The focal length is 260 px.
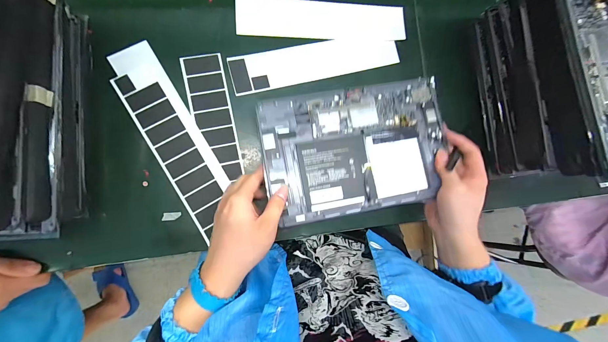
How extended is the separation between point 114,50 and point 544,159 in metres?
0.597

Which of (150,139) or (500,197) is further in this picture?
(500,197)

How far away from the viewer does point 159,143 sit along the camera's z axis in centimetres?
36.9

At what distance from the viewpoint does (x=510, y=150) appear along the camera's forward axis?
0.398 meters

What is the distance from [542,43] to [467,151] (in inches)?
5.98

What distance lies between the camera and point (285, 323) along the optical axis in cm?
22.8

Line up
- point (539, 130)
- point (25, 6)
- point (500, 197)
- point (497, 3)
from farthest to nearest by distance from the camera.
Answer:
point (500, 197)
point (497, 3)
point (539, 130)
point (25, 6)

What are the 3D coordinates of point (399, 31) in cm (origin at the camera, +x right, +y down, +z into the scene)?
(15.5, -22.5, 42.4)

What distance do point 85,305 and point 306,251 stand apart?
106.6 cm

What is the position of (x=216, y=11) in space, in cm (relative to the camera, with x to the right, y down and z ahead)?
(-12.9, -23.5, 38.8)

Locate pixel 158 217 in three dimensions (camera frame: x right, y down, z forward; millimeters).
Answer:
(-202, 65, 364)

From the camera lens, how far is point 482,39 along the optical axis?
415mm

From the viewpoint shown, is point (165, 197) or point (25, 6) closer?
point (25, 6)

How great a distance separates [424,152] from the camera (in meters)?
0.372

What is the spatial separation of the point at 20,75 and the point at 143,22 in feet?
0.648

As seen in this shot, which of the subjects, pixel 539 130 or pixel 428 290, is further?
pixel 539 130

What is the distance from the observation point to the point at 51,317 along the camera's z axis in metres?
0.452

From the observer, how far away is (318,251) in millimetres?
388

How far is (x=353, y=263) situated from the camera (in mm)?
352

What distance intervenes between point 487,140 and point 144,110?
52.6 centimetres

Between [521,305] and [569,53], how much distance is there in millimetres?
311

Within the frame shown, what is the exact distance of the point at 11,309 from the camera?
40.5 centimetres

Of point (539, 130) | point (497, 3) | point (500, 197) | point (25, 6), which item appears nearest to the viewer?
point (25, 6)
